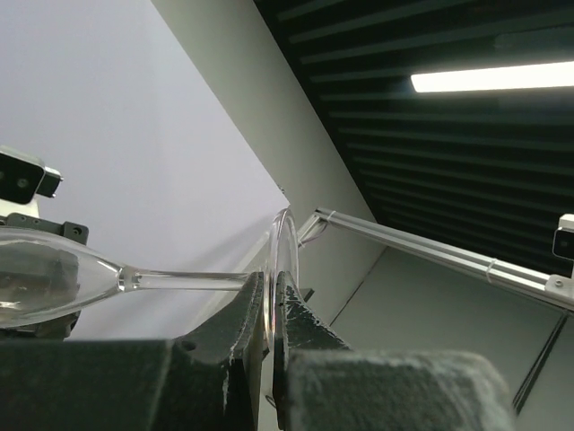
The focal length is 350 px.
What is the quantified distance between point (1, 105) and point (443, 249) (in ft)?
2.696

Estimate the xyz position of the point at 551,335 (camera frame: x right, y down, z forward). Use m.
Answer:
(1.804, 0.810, 2.395)

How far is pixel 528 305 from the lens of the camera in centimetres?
259.3

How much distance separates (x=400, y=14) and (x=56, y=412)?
6.506 ft

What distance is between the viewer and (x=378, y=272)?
3440 millimetres

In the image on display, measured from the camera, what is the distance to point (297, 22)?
7.023 ft

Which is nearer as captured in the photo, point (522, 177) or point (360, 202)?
point (522, 177)

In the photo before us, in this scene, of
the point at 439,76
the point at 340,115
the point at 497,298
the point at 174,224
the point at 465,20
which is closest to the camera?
the point at 174,224

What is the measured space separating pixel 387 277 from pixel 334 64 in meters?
2.024

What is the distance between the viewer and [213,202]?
877 millimetres

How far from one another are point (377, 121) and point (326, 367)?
8.443 feet

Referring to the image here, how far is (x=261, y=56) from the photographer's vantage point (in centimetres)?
224.9

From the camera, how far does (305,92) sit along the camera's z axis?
2.563m

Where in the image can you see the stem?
[184,280]

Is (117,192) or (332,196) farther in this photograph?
(332,196)

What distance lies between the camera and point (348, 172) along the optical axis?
118.85 inches

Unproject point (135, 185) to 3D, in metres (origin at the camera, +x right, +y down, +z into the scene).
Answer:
(-0.332, -0.071, 0.742)

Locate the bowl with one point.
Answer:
[40, 286]

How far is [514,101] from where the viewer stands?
166.4 cm
